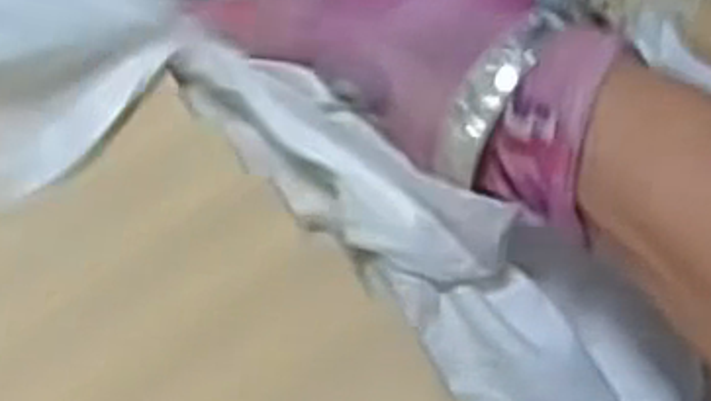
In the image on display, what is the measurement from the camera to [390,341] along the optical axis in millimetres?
359

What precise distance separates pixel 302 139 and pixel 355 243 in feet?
0.109

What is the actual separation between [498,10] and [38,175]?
0.133m

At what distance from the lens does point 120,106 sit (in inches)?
14.92

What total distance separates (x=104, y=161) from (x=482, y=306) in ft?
0.384

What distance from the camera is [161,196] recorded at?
374 millimetres

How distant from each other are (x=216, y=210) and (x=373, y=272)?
0.050 m

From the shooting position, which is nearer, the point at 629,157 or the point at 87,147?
the point at 629,157

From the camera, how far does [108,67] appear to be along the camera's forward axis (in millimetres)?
373

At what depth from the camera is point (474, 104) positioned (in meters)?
0.344

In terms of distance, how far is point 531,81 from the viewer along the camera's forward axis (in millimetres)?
345

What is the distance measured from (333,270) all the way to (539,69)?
7.7 centimetres

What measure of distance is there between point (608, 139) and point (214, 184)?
0.111 meters

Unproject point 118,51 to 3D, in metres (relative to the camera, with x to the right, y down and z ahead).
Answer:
(-0.067, -0.043, 0.373)

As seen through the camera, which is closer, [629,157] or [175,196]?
[629,157]

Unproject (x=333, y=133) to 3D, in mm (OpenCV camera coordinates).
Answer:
(-6, -19, 374)

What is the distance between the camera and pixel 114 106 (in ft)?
1.238

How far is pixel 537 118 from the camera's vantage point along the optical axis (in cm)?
34.1

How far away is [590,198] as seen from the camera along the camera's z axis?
0.338 metres

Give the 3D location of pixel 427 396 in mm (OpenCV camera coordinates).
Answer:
(19, 52, 355)
